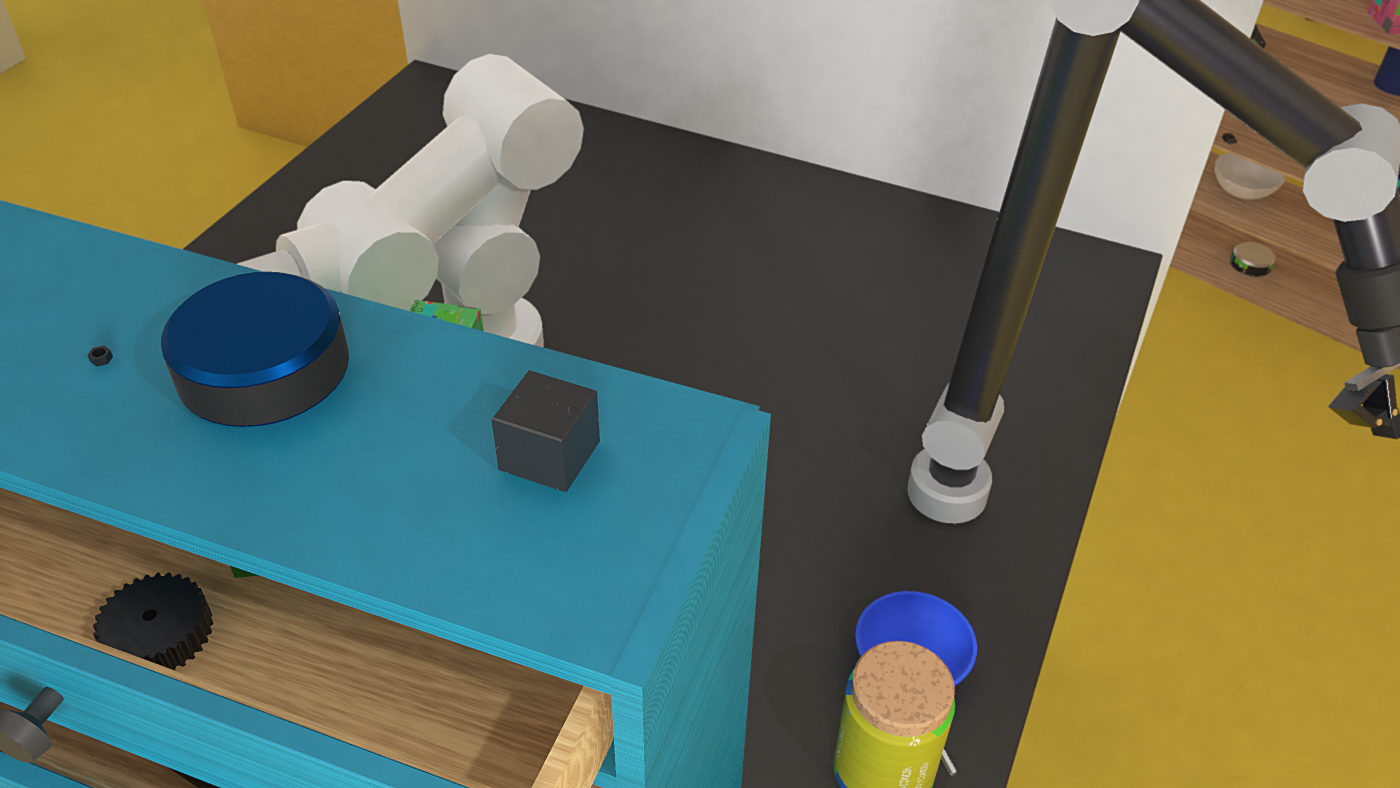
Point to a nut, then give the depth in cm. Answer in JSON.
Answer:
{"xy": [100, 356], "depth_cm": 63.8}

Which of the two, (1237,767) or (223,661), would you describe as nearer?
(223,661)

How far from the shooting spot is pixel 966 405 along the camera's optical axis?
104.6 centimetres

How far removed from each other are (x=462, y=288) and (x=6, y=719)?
66.3cm

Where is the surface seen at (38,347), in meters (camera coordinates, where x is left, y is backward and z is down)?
(0.343, -0.649, -0.024)

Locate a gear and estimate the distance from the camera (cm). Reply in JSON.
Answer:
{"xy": [156, 620], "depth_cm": 60.6}

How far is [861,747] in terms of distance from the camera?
2.886 ft

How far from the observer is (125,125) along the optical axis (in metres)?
2.997

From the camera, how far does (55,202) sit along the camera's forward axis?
2.771 metres

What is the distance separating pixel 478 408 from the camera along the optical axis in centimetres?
62.3

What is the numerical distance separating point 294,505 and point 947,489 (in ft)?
2.218

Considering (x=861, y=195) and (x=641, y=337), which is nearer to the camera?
(x=641, y=337)

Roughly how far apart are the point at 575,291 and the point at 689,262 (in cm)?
13.4

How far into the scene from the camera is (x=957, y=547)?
3.649 ft

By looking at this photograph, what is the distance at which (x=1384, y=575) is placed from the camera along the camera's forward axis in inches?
82.19

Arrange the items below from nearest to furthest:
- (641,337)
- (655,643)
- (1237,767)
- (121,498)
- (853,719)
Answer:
(655,643)
(121,498)
(853,719)
(641,337)
(1237,767)

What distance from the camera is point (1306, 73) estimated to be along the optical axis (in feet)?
7.762

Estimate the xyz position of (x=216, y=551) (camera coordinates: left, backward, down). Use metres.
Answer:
(0.218, -0.564, 0.071)

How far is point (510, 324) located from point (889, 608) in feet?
1.543
